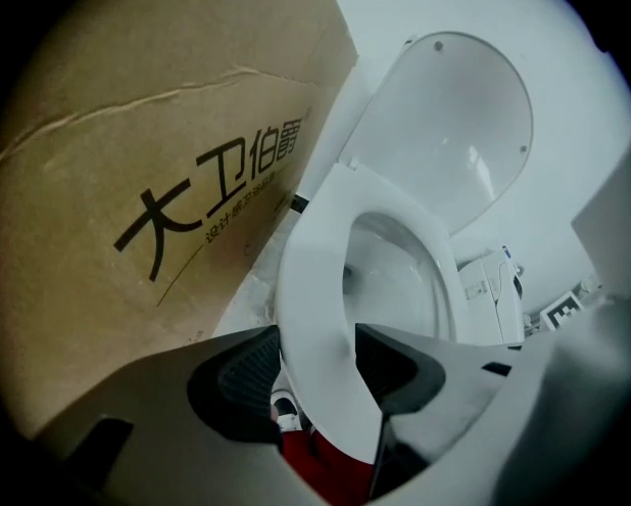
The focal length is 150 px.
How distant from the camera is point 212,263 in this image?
219mm

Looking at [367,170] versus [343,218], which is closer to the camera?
[343,218]

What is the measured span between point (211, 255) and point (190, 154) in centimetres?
15.0

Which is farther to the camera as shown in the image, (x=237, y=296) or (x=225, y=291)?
(x=237, y=296)

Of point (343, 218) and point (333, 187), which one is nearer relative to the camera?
point (343, 218)

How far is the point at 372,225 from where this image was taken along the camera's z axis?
324 millimetres

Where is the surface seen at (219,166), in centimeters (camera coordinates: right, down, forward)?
(-10.0, -8.9, 13.2)

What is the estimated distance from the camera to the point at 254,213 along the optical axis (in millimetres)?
299

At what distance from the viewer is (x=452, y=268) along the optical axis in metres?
0.278

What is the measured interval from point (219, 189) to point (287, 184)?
304mm

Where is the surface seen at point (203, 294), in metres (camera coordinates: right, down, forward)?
(-0.193, 0.073, 0.230)

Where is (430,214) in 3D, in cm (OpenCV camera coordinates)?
(27.9, -9.4, 31.7)

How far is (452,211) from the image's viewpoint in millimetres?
290

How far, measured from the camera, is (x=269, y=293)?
1.673 feet

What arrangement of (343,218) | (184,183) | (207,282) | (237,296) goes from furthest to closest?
1. (237,296)
2. (207,282)
3. (343,218)
4. (184,183)

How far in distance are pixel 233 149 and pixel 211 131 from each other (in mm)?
41

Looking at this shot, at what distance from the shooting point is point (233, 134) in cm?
12.3

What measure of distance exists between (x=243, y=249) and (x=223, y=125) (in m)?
0.277

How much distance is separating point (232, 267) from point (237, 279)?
0.104m

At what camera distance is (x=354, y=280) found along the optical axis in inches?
17.93

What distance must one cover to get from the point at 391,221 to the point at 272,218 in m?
0.342

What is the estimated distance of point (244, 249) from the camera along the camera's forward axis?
0.351 m

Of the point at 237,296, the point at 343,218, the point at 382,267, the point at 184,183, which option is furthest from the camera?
the point at 237,296
